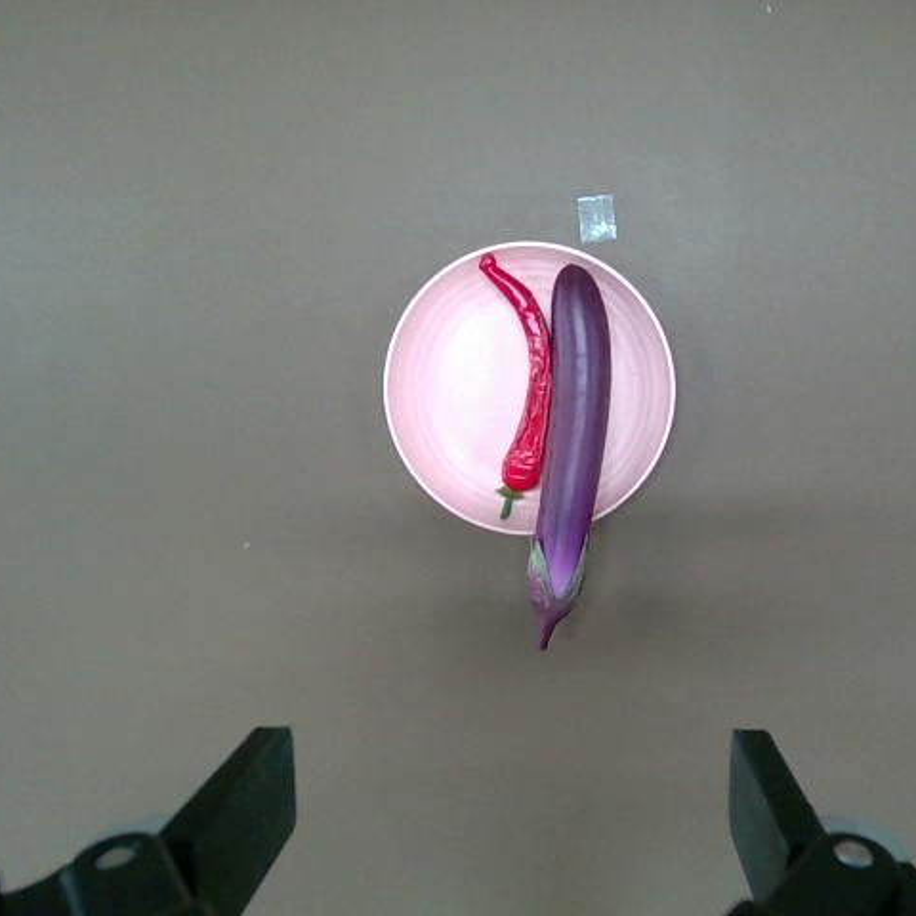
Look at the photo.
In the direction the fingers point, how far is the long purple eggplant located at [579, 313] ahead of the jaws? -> About 30.8 cm.
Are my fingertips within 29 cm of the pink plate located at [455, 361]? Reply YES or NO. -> NO.
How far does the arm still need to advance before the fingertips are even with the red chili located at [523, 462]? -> About 34.0 cm.
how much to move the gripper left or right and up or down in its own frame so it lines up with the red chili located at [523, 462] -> 1.6 cm left; 3.5 cm up.
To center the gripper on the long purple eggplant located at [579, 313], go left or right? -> Right.
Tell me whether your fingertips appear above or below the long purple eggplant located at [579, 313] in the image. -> Below.
